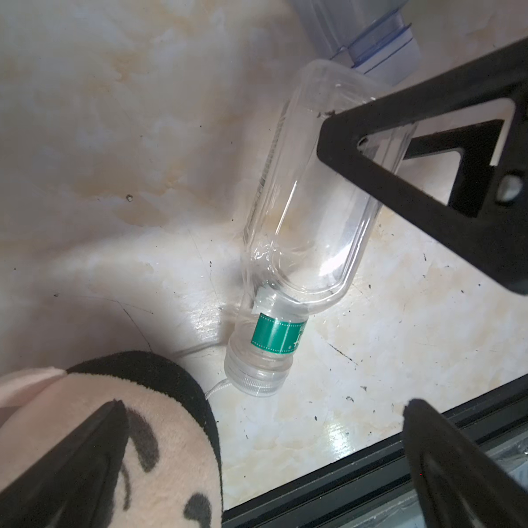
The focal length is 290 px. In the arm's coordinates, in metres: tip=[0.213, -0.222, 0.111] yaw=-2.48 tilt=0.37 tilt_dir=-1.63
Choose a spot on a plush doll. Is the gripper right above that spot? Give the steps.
Plush doll: pixel (167, 488)
Going straight down, the gripper lands at: (219, 304)
Offset right in the picture ≈ -0.031 m
Offset up in the picture ≈ -0.045 m
Picture right, in the arm's axes = (cos(yaw), sin(yaw)) = (cos(-2.48), sin(-2.48)) = (-0.789, -0.614)
Picture up, in the arm's axes = (-sin(yaw), cos(yaw)) = (0.614, -0.789)
Move = offset right × picture right + offset up × picture up = -0.031 × (-0.789, -0.614) + (-0.045) × (0.614, -0.789) = (-0.003, 0.055) m
New position = tip + move = (0.213, -0.222) + (-0.003, 0.055) = (0.210, -0.167) m
Length of the move = √((-0.003)² + 0.055²) = 0.055 m
Lined up (within 0.02 m)? 0.055 ≥ 0.02, so no
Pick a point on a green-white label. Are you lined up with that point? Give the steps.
Green-white label: pixel (276, 336)
Going straight down, the gripper lands at: (219, 304)
Offset right in the picture ≈ 0.023 m
Offset up in the picture ≈ 0.000 m
Picture right, in the arm's axes = (cos(yaw), sin(yaw)) = (cos(-2.48), sin(-2.48)) = (-0.789, -0.614)
Picture up, in the arm's axes = (-sin(yaw), cos(yaw)) = (0.614, -0.789)
Move = offset right × picture right + offset up × picture up = 0.023 × (-0.789, -0.614) + 0.000 × (0.614, -0.789) = (-0.018, -0.014) m
New position = tip + move = (0.213, -0.222) + (-0.018, -0.014) = (0.195, -0.236) m
Length of the move = √((-0.018)² + (-0.014)²) = 0.023 m
Lined up (within 0.02 m)? 0.023 ≥ 0.02, so no
